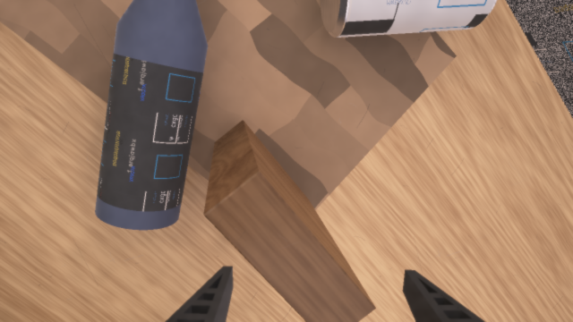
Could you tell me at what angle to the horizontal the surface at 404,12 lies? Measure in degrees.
38 deg
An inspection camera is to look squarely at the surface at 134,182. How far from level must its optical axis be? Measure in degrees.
89 deg
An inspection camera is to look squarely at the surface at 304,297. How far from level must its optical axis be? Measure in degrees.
90 deg
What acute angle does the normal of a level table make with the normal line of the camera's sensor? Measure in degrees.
17 deg
